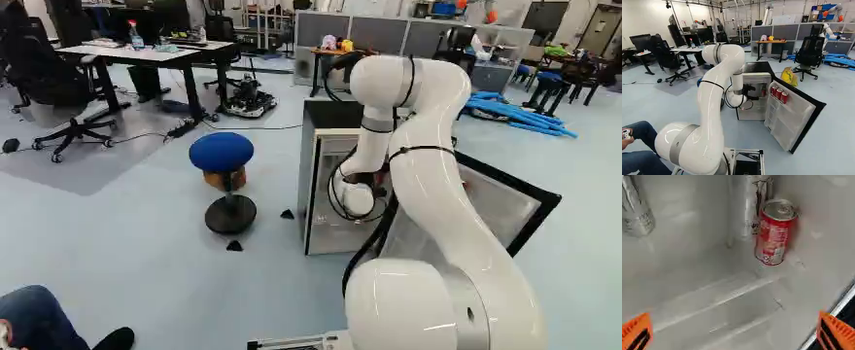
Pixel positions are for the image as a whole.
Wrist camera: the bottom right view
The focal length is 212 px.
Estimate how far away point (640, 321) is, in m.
0.164
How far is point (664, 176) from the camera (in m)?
0.416
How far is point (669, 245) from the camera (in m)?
0.527
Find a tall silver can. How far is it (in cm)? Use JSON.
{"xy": [753, 193], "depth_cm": 33.0}
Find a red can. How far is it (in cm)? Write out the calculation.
Pixel: (775, 231)
Endpoints: (771, 266), (780, 199)
Size in pixels = √((780 − 771)² + (266 − 199)²) = 68 px
Physical size ≈ 11.1 cm
Distance from the camera = focal length × physical size ÷ size in pixels = 212 × 11.1 ÷ 68 = 34.6 cm
